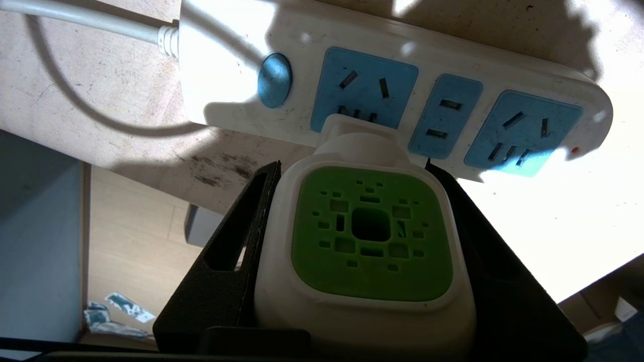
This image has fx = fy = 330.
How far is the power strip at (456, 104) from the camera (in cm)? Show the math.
True size ~ 17.2 cm
Endpoints: (179, 46), (606, 136)
Size in pixels = sqrt((606 - 179)**2 + (136 - 46)**2) = 436 px
Distance = focal length * true size / size in pixels = 330 * 17.2 / 436 = 13.0 cm
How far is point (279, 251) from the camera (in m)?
0.080
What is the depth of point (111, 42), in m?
0.144
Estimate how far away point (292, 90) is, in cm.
12.6
